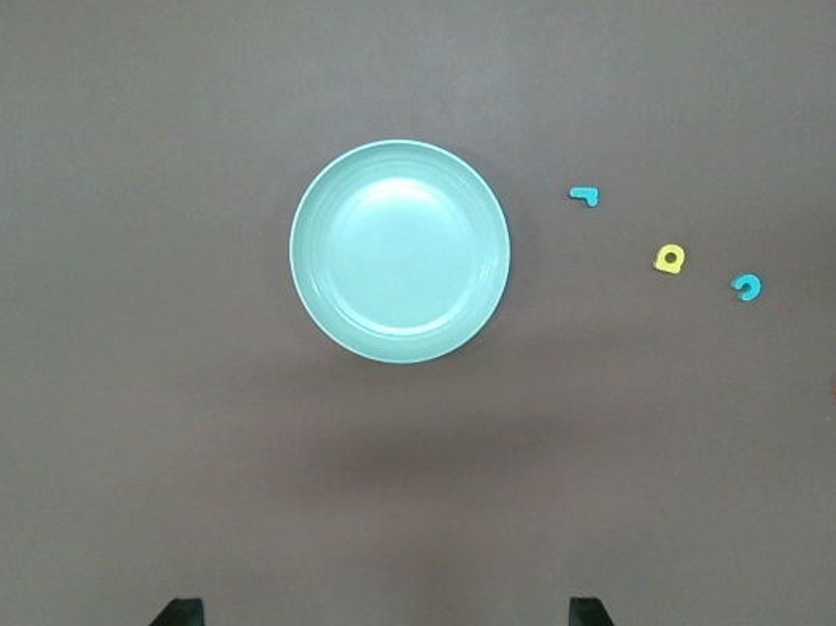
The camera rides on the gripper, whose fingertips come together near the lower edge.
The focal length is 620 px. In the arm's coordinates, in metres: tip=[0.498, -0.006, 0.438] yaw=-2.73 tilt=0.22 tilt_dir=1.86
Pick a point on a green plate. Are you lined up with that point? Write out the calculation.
Green plate: pixel (399, 248)
Where the gripper would land: (427, 304)
Error right in the image ≈ -0.024 m
Error up in the image ≈ 0.052 m
Image right, in the arm's axes = (cos(yaw), sin(yaw)) = (cos(-2.73), sin(-2.73)) = (-0.916, -0.400)
Image up, in the arm's axes = (-sin(yaw), cos(yaw)) = (0.400, -0.916)
Move = error right × image right + error up × image up = -0.024 × (-0.916, -0.400) + 0.052 × (0.400, -0.916) = (0.043, -0.038) m
New position = tip + move = (0.498, -0.006) + (0.043, -0.038) = (0.541, -0.044) m
Distance to move = √(0.043² + (-0.038)²) = 0.057 m
Lined up (within 0.02 m)? 0.057 ≥ 0.02, so no
